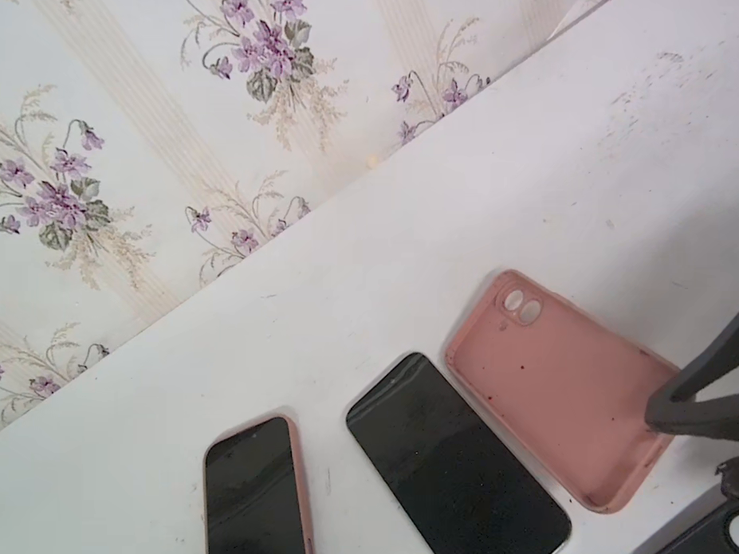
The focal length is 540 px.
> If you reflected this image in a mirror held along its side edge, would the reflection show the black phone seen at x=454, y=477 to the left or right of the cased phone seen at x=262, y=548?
left
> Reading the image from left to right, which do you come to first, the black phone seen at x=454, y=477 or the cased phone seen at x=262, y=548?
the cased phone
